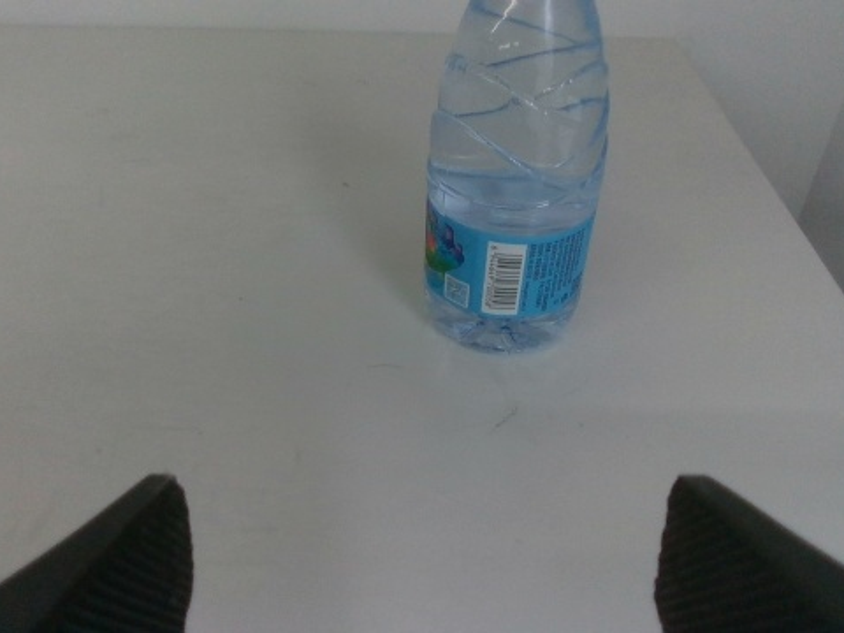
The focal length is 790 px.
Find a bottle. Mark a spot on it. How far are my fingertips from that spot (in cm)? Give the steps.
Where the fingertips would meet: pixel (432, 527), depth ~ 11.9 cm
Bottle: pixel (519, 120), depth ~ 25.3 cm
Ahead = object depth - fingertip depth = 25.3 - 11.9 = 13.4 cm
Right of the fingertips ~ 3.5 cm
Down from the fingertips ~ -9.3 cm
Distance = sqrt(ahead**2 + right**2 + down**2) = sqrt(13.4**2 + 3.5**2 + (-9.3)**2) = 16.7 cm
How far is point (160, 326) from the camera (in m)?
0.331
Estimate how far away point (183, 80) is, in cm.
51.0
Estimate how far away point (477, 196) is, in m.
0.274
